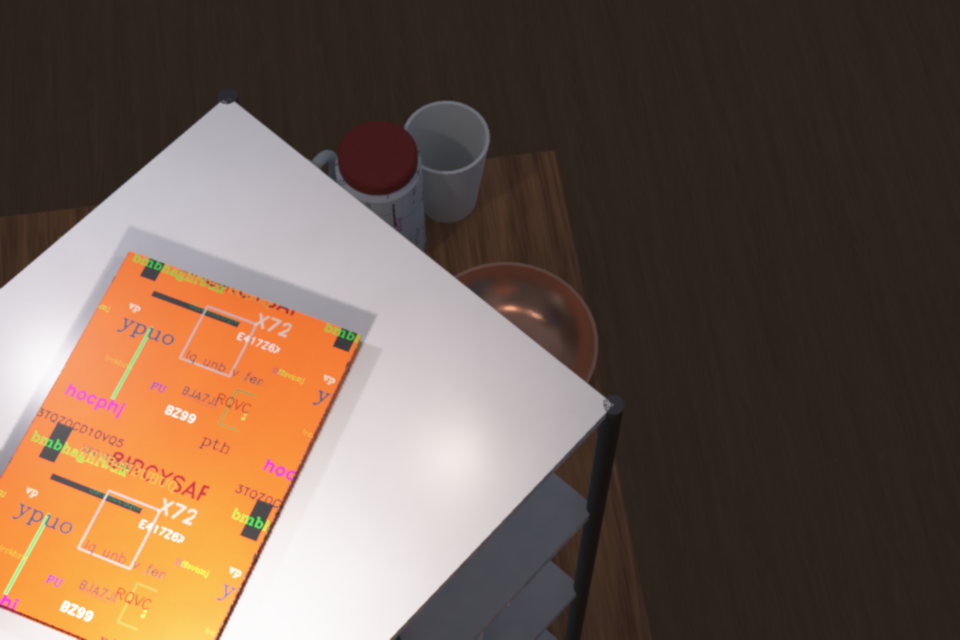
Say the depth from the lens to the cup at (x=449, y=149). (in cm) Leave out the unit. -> 156
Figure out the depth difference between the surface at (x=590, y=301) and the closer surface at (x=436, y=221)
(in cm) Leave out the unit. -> 100
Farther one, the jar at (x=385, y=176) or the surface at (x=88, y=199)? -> surface at (x=88, y=199)
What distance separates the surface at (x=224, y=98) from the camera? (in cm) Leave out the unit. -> 105
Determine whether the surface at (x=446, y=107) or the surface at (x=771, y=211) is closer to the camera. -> surface at (x=446, y=107)
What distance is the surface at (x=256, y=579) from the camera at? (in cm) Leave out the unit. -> 91
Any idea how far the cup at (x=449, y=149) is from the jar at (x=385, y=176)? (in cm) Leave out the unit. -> 16
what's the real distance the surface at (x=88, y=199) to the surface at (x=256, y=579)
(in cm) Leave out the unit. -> 183
